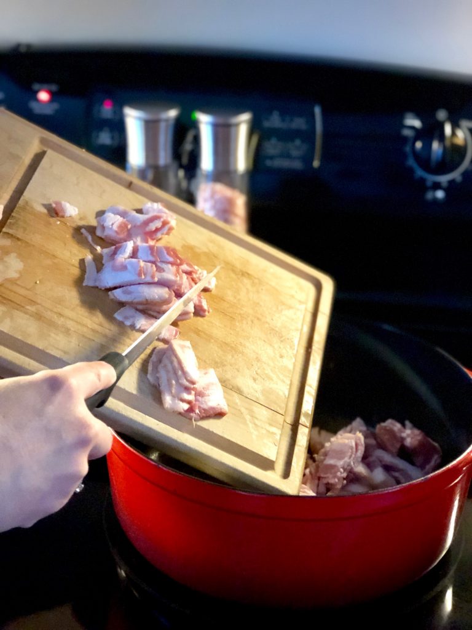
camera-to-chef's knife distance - 101 cm.
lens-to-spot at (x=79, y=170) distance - 119 cm.
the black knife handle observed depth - 97 cm.
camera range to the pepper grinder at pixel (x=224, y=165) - 146 cm.
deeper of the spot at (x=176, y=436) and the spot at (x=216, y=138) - The spot at (x=216, y=138).
